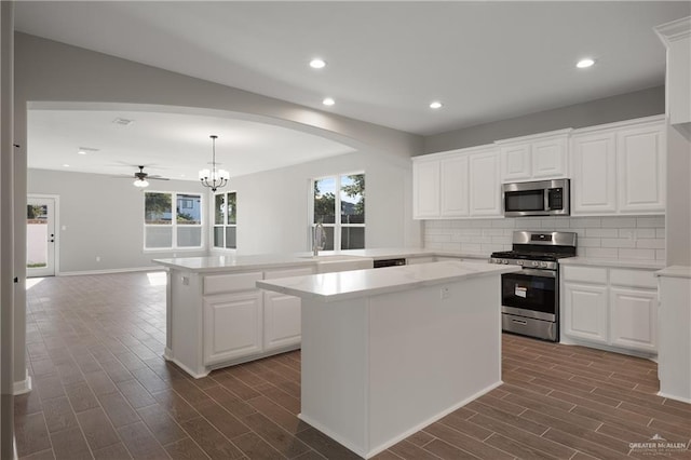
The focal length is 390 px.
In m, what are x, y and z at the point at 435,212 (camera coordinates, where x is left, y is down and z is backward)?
(-1.29, -0.26, -5.59)

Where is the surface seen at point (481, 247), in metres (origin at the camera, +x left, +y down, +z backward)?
(-1.89, 0.25, -5.43)

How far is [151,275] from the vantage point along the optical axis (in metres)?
9.63

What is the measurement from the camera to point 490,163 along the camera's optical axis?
4.94 meters

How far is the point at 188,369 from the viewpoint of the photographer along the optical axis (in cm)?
335

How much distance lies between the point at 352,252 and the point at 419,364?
8.75 feet

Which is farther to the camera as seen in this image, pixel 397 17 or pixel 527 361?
pixel 527 361

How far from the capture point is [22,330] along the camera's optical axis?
291 cm

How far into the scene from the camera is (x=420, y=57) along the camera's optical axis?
327 centimetres

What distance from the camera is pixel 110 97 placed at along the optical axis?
3238 millimetres

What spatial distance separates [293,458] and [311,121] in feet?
11.7

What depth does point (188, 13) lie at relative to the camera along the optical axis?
2.60m

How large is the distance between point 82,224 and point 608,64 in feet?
36.6

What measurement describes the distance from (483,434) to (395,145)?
4161 millimetres

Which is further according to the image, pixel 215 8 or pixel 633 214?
pixel 633 214

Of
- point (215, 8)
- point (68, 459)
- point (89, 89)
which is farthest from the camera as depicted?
point (89, 89)

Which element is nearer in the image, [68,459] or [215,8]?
[68,459]

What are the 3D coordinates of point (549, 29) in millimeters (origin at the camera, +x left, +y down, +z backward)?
(-1463, -1439, -2803)

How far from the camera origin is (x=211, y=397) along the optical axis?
2834 millimetres

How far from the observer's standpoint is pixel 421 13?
102 inches

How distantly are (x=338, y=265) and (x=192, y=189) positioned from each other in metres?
9.12

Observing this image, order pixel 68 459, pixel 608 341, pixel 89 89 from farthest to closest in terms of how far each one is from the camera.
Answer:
pixel 608 341
pixel 89 89
pixel 68 459

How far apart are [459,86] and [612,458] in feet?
10.8
